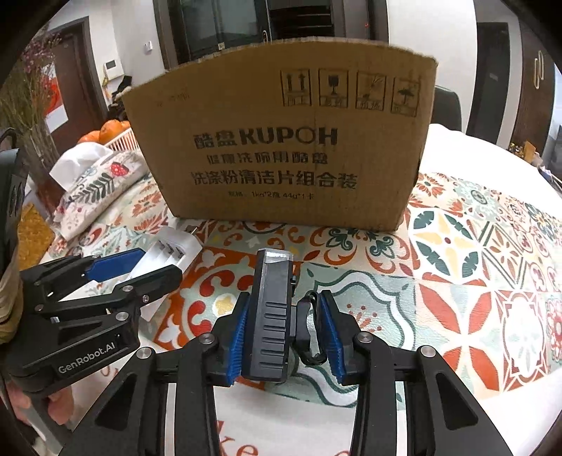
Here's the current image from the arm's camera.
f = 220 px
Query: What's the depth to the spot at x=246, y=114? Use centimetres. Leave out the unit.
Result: 11.8
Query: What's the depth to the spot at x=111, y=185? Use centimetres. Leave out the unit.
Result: 25.7
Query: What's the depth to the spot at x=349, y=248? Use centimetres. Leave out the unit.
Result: 17.2
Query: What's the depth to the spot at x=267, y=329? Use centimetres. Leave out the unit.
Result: 9.1
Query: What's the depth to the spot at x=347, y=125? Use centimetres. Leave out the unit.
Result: 11.2
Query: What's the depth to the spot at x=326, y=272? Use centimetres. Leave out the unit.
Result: 15.9
